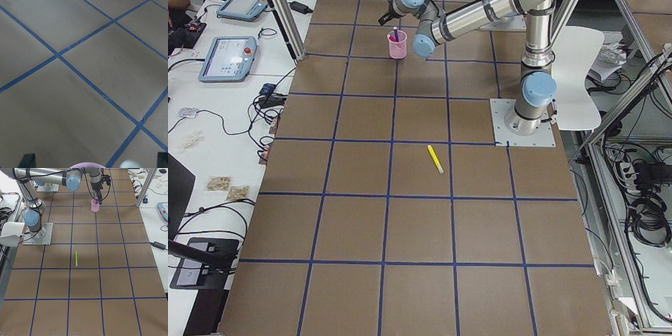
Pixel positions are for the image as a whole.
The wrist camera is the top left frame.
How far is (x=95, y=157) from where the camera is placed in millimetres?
368

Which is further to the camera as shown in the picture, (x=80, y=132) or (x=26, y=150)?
(x=80, y=132)

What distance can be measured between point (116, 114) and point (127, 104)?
0.138 feet

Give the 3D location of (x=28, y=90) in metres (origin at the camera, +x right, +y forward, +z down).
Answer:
(-0.109, 0.412, 0.013)

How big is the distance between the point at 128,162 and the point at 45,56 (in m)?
0.34

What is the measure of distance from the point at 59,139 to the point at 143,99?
21.3 centimetres

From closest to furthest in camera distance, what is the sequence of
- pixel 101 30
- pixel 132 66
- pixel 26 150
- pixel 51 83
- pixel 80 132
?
pixel 26 150, pixel 80 132, pixel 51 83, pixel 132 66, pixel 101 30

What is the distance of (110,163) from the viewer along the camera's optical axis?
369 millimetres

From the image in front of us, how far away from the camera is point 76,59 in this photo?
49.4 cm

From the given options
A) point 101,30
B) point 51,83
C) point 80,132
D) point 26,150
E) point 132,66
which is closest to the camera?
point 26,150

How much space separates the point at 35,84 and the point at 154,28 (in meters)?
0.43

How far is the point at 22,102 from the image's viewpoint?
0.39 metres

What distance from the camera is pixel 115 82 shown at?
48.3 centimetres

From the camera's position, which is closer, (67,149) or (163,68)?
(67,149)

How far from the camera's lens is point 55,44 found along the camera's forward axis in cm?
50.6

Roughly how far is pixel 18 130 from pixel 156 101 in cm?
30.2

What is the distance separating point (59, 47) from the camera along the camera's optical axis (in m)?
0.50

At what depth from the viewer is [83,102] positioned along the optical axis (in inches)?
16.89

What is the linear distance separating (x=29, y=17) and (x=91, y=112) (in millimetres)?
301

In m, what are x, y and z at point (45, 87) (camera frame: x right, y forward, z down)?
(-0.079, 0.425, 0.008)

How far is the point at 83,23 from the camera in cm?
58.0

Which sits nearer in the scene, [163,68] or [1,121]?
[1,121]

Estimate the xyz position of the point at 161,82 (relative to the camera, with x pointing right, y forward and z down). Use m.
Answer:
(0.189, 0.520, -0.003)
